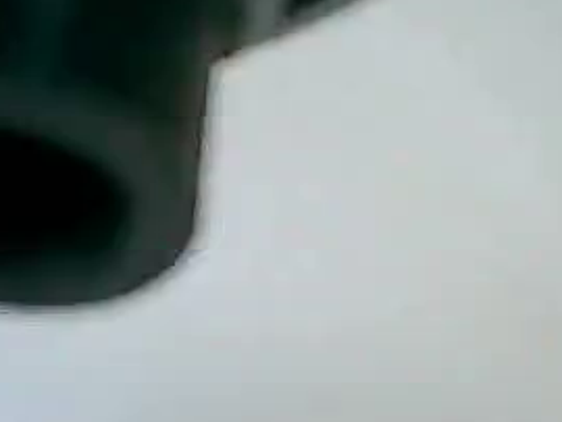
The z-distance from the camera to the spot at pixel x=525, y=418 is 186 millimeters.
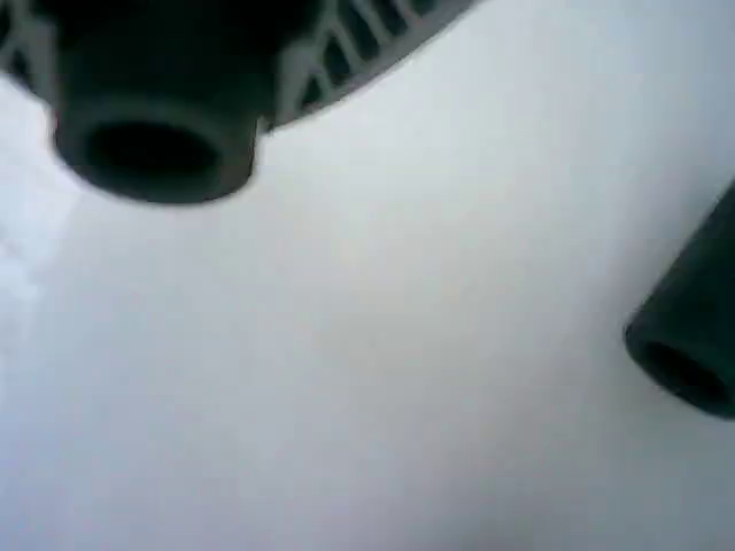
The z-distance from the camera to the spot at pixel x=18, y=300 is 166 millimeters.
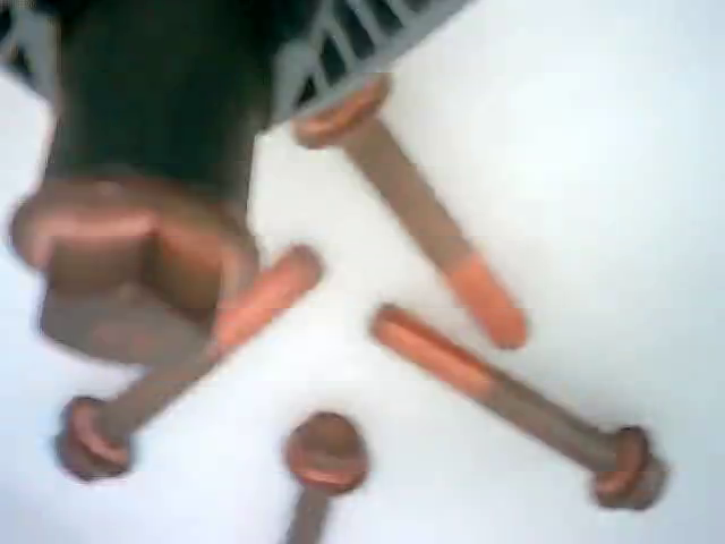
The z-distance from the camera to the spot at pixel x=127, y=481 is 184 millimeters.
